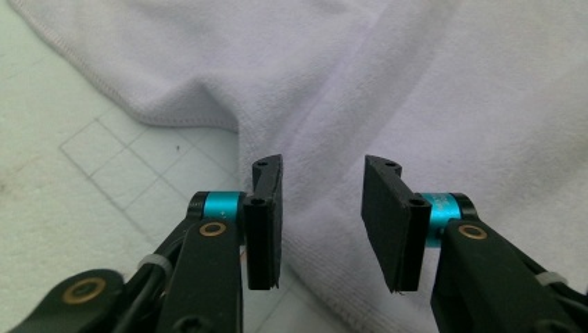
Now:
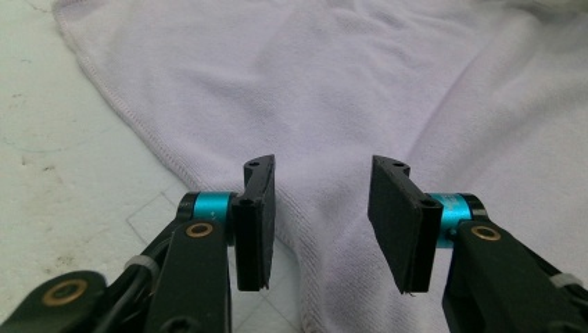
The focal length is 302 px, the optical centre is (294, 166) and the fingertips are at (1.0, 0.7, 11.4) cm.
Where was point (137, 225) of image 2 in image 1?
[71, 151]
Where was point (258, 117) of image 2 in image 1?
[196, 34]
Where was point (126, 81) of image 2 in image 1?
[55, 10]
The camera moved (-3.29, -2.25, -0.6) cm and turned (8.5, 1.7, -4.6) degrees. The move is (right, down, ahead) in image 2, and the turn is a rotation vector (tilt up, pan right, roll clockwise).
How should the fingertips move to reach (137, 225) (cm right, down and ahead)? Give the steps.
Same point in image 1: (71, 151)
Lens distortion: small
Without the rotation = (71, 151) rotated by (-8.5, -1.7, 4.6) degrees = (57, 177)
Shift in x = 57 - 137 = -80 px
Pixels from centre = 57 - 294 = -237 px
Depth = (focal length × move right - pixels from centre × move ahead) / shift = (302 × (-3.29) - (-237) × (-0.6)) / (-80) = (-993.58 - 142.2) / (-80) = -1135.78 / (-80) = 14.2 cm
Right of the camera = (x - centre x) × depth / focal length = (137 - 294) × 14.2 / 302 = -7.4 cm
Down from the camera = (y - centre y) × depth / focal length = (225 - 166) × 14.2 / 302 = 2.8 cm
From the fingertips = (right, down, depth) - fingertips = (-7.4, 2.8, 14.2) - (1.0, 0.7, 11.4) = (-8.4, 2.1, 2.8) cm
Between the fingers? no
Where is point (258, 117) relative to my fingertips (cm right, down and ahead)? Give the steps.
Same point in image 1: (196, 34)
Lens distortion: small
Without the rotation = (196, 34) rotated by (-8.5, -1.7, 4.6) degrees = (200, 76)
Shift in x = 200 - 258 = -58 px
Pixels from centre = 200 - 294 = -94 px
Depth = (focal length × move right - pixels from centre × move ahead) / shift = (302 × (-3.29) - (-94) × (-0.6)) / (-58) = (-993.58 - 56.4) / (-58) = -1049.98 / (-58) = 18.1 cm
Right of the camera = (x - centre x) × depth / focal length = (258 - 294) × 18.1 / 302 = -2.2 cm
Down from the camera = (y - centre y) × depth / focal length = (117 - 166) × 18.1 / 302 = -2.9 cm
From the fingertips = (right, down, depth) - fingertips = (-2.2, -2.9, 18.1) - (1.0, 0.7, 11.4) = (-3.2, -3.6, 6.7) cm
Between the fingers? no
